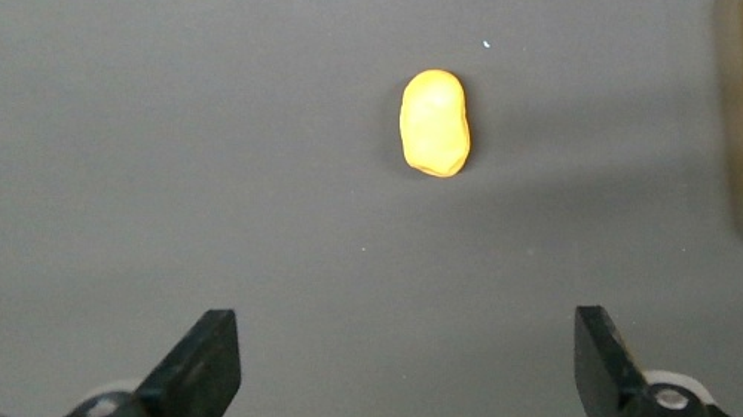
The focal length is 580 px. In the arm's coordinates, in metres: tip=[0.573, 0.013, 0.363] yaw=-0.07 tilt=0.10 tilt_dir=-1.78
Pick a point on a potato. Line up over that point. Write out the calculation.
Potato: pixel (436, 125)
Going straight down, the gripper lands at: (437, 130)
Error right in the picture ≈ -0.001 m
Error up in the picture ≈ 0.005 m
Picture right, in the arm's axes = (cos(yaw), sin(yaw)) = (cos(-0.07), sin(-0.07)) = (0.998, -0.070)
Picture up, in the arm's axes = (-sin(yaw), cos(yaw)) = (0.070, 0.998)
Move = error right * picture right + error up * picture up = -0.001 * (0.998, -0.070) + 0.005 * (0.070, 0.998) = (-0.001, 0.005) m
Target = tip + move = (0.573, 0.013) + (-0.001, 0.005) = (0.572, 0.018) m
Distance to move = sqrt((-0.001)^2 + 0.005^2) = 0.005 m
Already lined up (within 0.02 m)? 0.005 < 0.02, so yes
